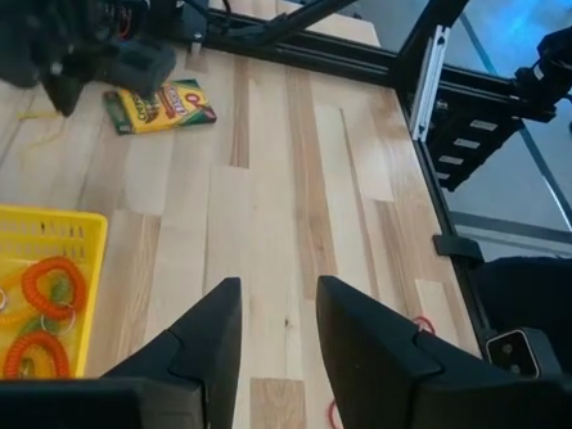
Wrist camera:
Relative to the camera, point (318, 122) sits at a depth of 0.55 meters.
Relative to the camera, point (301, 227) sits at a depth of 0.44 meters.
Relative to the camera, point (244, 303) sits at a depth of 0.37 meters.
Relative to the camera, point (220, 181) sits at a depth of 0.44 meters.
Relative to the camera, point (440, 361) sits at a depth of 0.07 meters.
Relative to the camera, point (372, 307) sits at a depth of 0.09 meters.
Along the camera's viewing axis, point (81, 189) is 0.38 meters out.
